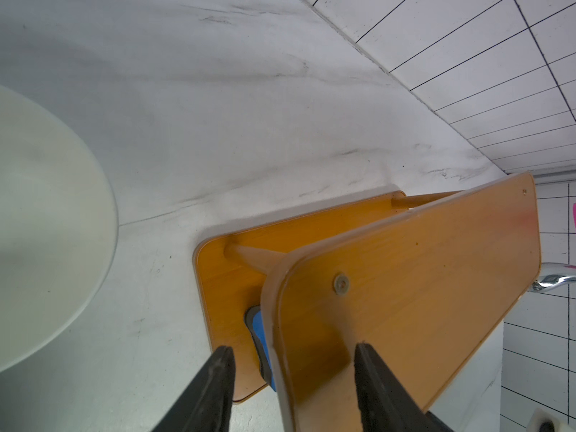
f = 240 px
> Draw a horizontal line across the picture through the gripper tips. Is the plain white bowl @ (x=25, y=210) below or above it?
In the picture, the plain white bowl @ (x=25, y=210) is above the gripper tips.
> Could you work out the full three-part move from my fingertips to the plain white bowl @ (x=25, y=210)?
You'd move 160mm left, 25mm up and 71mm forward.
